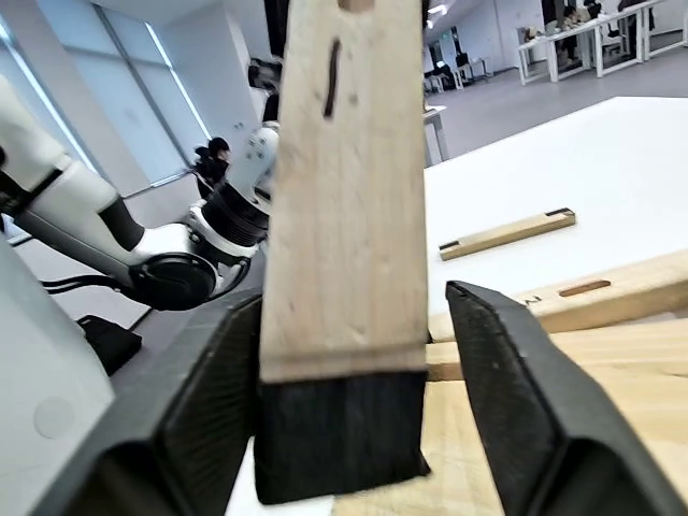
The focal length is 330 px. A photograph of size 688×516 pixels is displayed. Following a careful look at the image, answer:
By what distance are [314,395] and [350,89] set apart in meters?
0.080

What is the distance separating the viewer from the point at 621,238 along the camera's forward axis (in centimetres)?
27.2

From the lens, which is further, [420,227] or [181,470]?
[420,227]

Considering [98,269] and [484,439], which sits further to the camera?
[98,269]

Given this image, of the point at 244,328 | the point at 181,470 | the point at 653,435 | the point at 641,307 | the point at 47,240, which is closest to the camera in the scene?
the point at 181,470

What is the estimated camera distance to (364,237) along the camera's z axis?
0.084 meters

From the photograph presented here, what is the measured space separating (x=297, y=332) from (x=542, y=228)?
0.323 metres

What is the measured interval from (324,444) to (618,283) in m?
0.214

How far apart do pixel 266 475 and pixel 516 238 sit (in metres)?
0.328

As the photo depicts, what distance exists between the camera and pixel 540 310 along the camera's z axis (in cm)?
20.7

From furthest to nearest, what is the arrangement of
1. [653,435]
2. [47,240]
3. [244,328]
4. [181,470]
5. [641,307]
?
1. [47,240]
2. [641,307]
3. [653,435]
4. [244,328]
5. [181,470]

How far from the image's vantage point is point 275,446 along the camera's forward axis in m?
0.076

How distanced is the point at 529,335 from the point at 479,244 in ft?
0.991

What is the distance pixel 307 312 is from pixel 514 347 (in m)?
0.043

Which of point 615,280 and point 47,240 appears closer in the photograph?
point 615,280

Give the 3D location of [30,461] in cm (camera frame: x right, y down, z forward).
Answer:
(-16.5, 9.5, 16.1)

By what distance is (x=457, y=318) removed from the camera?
9.1cm

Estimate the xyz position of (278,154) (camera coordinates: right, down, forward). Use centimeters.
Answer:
(-2.1, -3.2, 8.6)

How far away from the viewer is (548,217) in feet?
1.075

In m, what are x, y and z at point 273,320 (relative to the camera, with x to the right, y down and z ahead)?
(-0.019, 0.011, 0.075)

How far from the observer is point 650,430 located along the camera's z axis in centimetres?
14.1

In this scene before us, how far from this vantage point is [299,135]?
0.285 ft

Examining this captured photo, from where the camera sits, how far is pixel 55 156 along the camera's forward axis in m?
0.268
